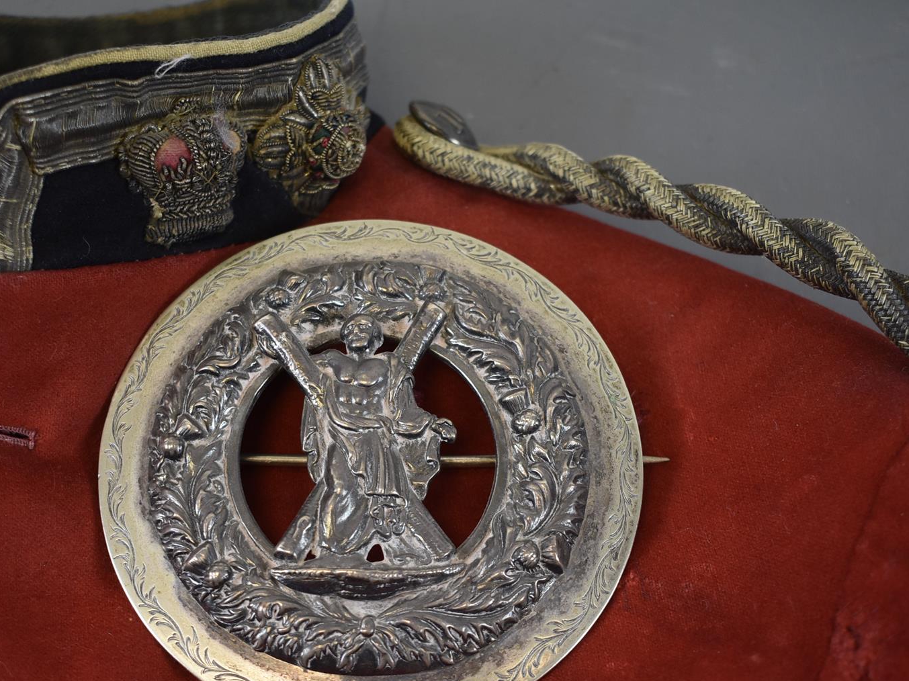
Question: What depth would a depth sensor at the camera report for the silver figure of a man? (in cm)
Answer: 26.0 cm.

Question: the point at (668, 276) or the point at (847, 600) nearer to camera
Answer: The point at (847, 600).

Question: Please tell me the depth of the crown insignia badge as seen from the camera. (in cm)
Answer: 26.4 cm.

Question: Depth of the openwork wreath design from the viewer? (in cm)
Answer: 25.5 cm.

Question: The silver figure of a man located at (363, 444) to the point at (777, 531), how far? (in cm)
Answer: 7.3 cm.

Question: How far back from the lens is the point at (777, 531)? (in cm)
Answer: 25.2 cm.

Question: Estimate the distance from the camera to the point at (558, 313). (in cm)
Answer: 27.1 cm.

